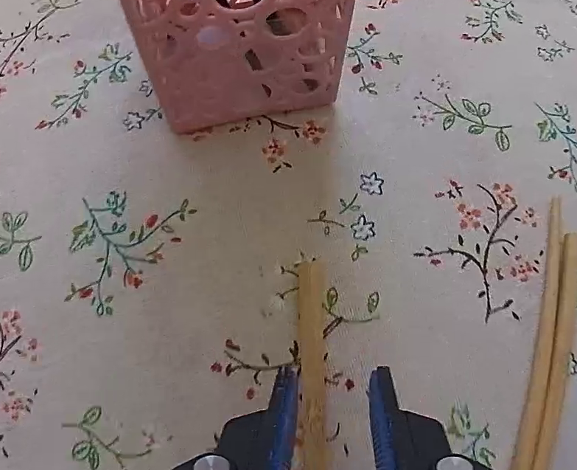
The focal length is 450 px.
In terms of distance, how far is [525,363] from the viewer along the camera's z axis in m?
0.15

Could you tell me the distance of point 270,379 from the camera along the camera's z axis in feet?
0.48

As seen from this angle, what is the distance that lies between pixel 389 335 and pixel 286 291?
39 millimetres

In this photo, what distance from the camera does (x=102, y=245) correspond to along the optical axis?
0.16 m

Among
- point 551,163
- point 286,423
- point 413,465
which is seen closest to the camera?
point 413,465

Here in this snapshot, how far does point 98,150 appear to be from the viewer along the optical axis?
17.3 centimetres

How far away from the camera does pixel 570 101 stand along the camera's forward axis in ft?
0.61

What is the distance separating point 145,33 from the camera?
0.12 m

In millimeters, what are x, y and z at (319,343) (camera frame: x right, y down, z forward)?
(10, 36, 150)

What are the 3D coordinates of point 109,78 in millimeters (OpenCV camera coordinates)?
(-81, -70, 185)

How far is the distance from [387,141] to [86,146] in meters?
0.12

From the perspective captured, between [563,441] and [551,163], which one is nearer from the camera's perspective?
[563,441]

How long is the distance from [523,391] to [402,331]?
0.172 feet

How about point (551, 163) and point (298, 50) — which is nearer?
point (298, 50)

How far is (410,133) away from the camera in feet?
0.58

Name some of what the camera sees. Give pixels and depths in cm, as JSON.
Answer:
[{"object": "pink perforated basket", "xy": [249, 10], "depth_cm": 12.3}, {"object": "bamboo chopstick", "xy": [312, 305], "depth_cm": 15.4}]

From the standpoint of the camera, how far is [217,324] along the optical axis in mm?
152
